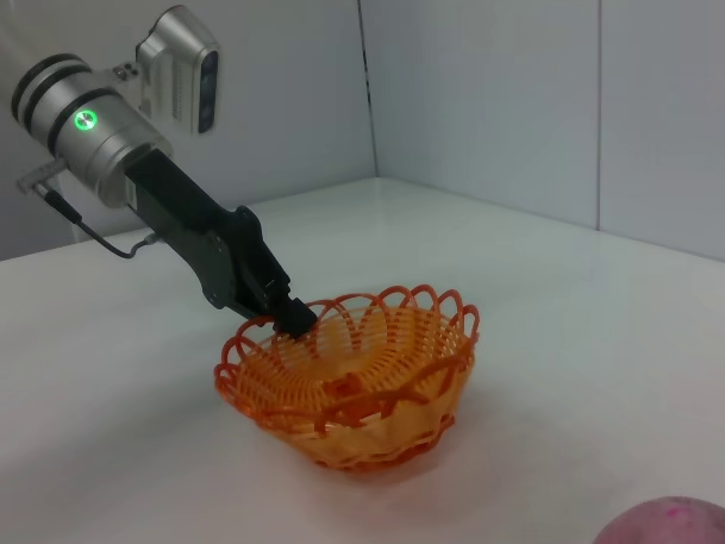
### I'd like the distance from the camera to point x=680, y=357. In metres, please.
0.427 m

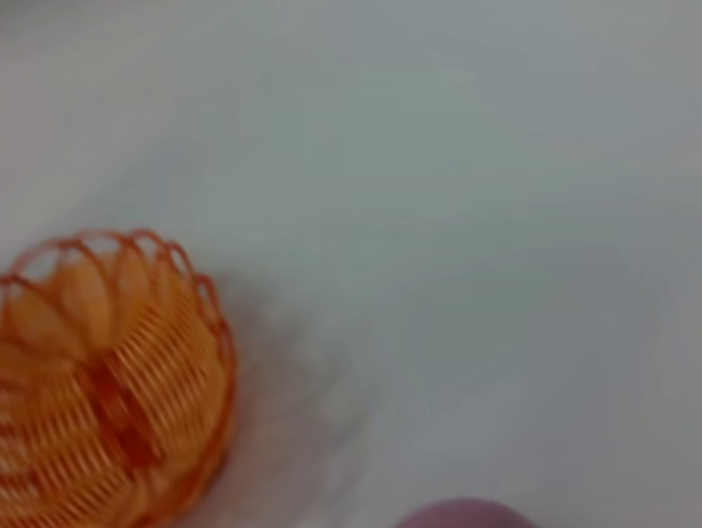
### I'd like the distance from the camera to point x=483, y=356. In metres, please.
0.329 m

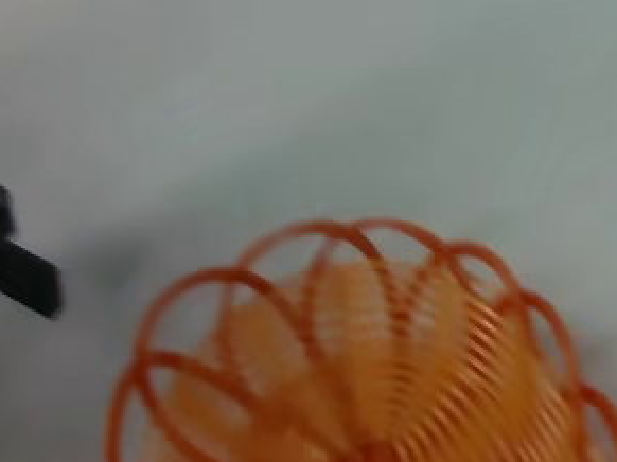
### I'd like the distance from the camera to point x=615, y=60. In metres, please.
0.408 m

